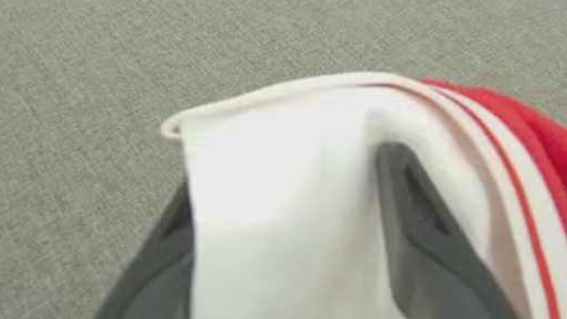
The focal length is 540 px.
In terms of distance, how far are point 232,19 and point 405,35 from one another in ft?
0.263

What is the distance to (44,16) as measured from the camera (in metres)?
0.232

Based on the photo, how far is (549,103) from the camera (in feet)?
0.765

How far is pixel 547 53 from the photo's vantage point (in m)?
0.259

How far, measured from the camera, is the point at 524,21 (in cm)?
27.5

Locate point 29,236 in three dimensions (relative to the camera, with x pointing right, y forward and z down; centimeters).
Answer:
(-8.0, 17.3, 2.4)

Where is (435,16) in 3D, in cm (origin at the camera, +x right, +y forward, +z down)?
(7.5, 26.4, -7.1)

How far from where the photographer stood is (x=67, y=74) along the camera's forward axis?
0.213 meters

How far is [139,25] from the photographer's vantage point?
0.234 metres

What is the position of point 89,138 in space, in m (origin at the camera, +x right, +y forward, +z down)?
(-0.069, 0.196, -0.008)

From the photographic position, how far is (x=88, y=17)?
0.234 meters

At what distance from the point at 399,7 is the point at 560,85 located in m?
0.082

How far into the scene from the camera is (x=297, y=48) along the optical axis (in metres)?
0.235

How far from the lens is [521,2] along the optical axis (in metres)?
0.288

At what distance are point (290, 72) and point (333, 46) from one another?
0.027 meters
